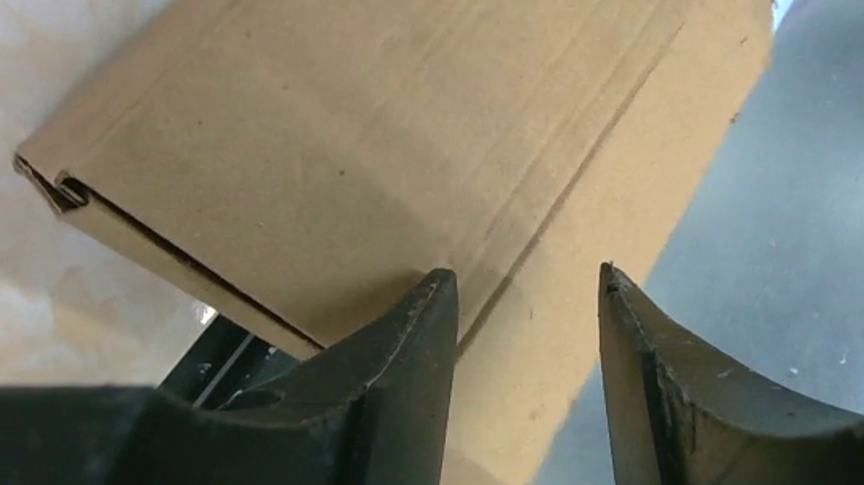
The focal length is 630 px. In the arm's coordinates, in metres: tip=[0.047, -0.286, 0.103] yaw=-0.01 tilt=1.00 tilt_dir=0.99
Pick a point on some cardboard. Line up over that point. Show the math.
Cardboard: at (454, 61)
Spot straight below the gripper: (489, 274)
Offset right in the picture ≈ -0.009 m
Offset up in the picture ≈ 0.053 m
Picture right, in the arm's axes = (cos(yaw), sin(yaw)) = (cos(-0.01), sin(-0.01)) = (1.000, -0.010)
Picture up, in the arm's axes = (-sin(yaw), cos(yaw)) = (0.010, 1.000)
Move = offset right × picture right + offset up × picture up = -0.009 × (1.000, -0.010) + 0.053 × (0.010, 1.000) = (-0.008, 0.053) m
Goal = tip + move = (0.047, -0.286) + (-0.008, 0.053) = (0.039, -0.233) m
Length of the move = √((-0.008)² + 0.053²) = 0.054 m
Already lined up (within 0.02 m)? 0.054 ≥ 0.02, so no
